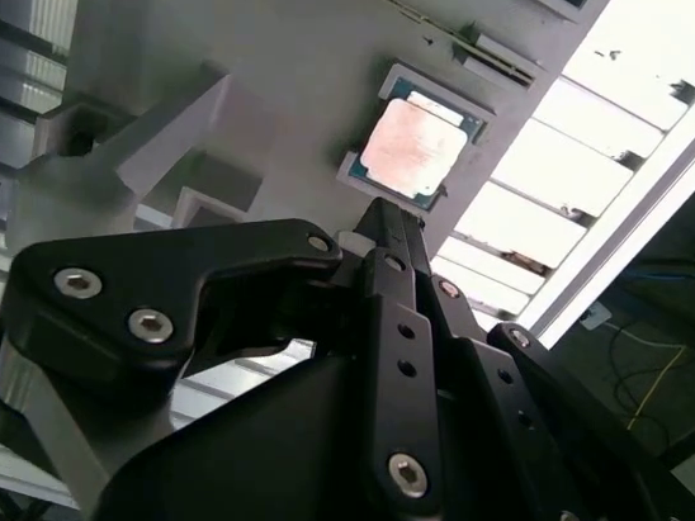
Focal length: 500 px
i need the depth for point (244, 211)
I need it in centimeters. about 24.2 cm
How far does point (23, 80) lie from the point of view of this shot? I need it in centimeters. about 25.8 cm
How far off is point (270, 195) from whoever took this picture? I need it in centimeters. about 27.8 cm
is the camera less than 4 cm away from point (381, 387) no
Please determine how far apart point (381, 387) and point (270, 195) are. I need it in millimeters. about 214 mm
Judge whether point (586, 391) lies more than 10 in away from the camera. no
